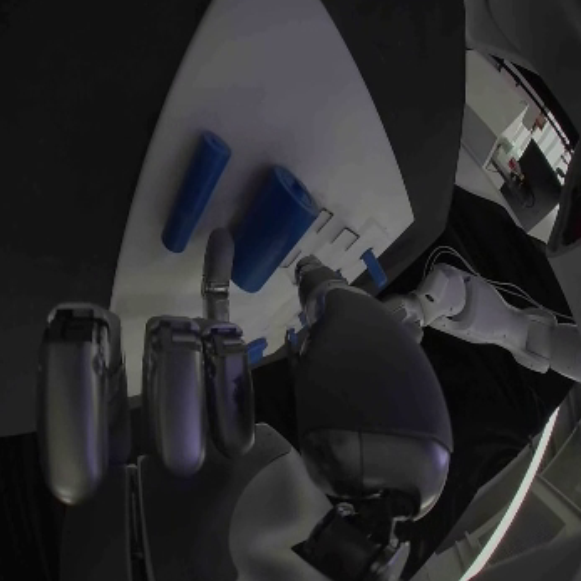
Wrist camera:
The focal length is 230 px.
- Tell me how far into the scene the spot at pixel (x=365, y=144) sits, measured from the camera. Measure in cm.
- Approximately 14.9 cm.
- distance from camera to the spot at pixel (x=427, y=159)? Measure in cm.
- Depth: 22.7 cm.
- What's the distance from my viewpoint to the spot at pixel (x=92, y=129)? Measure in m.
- The camera is 0.054 m from the spot at pixel (x=92, y=129).
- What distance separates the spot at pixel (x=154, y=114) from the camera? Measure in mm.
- The spot at pixel (x=154, y=114) sits about 66 mm away.
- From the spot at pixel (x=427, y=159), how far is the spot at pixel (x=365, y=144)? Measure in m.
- Around 0.138 m, point to point.
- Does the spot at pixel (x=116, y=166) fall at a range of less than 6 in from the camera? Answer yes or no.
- Yes.
